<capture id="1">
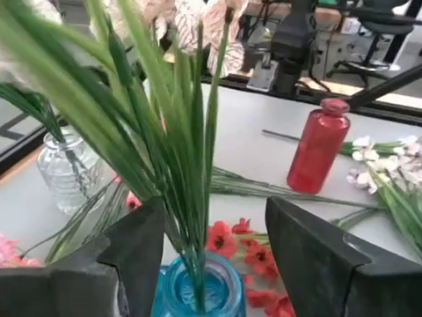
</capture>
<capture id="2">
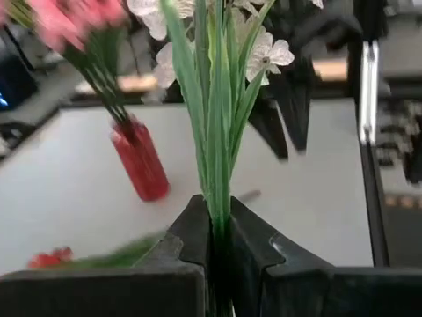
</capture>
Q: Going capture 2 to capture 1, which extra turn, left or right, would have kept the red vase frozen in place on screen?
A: Right
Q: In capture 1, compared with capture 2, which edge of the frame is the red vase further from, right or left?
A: Left
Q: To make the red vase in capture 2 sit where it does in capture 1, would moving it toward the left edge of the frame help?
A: No
